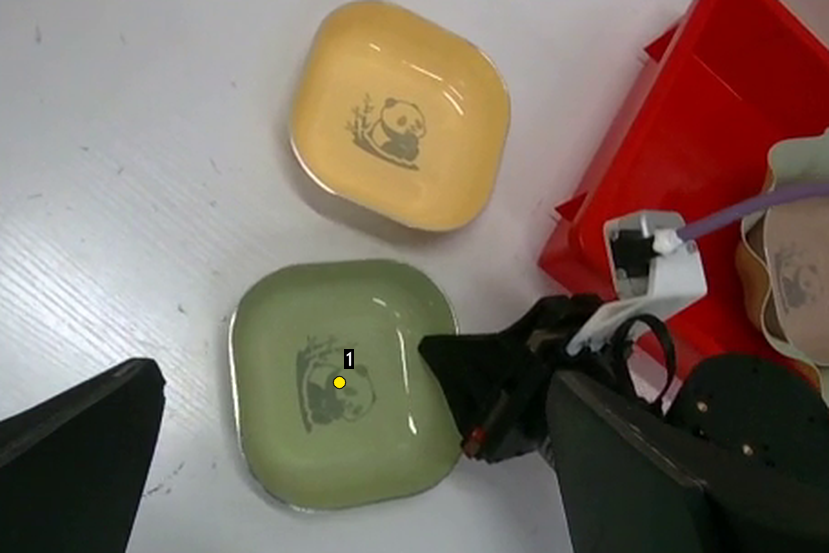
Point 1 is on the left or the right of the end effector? Left, I think.
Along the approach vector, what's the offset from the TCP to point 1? That'd be 16.2 cm.
